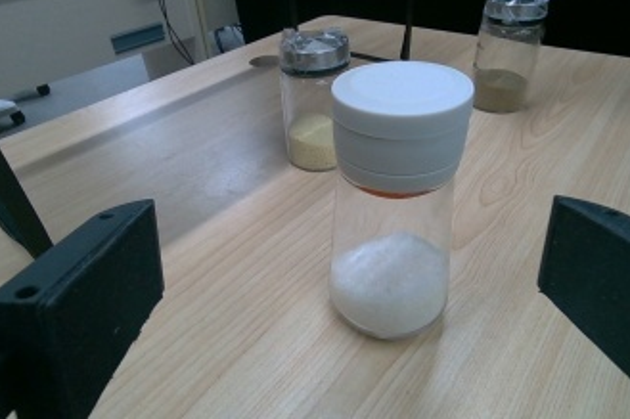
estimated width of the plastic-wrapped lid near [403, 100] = 0.061 m
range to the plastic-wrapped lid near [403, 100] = 0.187 m
